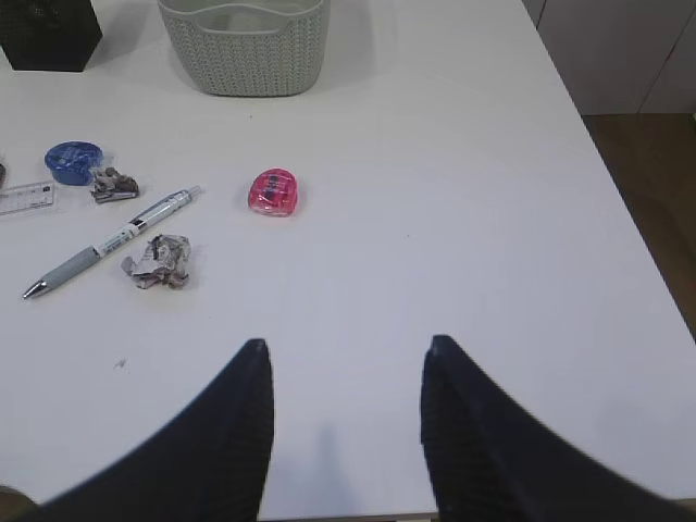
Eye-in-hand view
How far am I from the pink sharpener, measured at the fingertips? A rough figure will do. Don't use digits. three hundred twenty-one millimetres
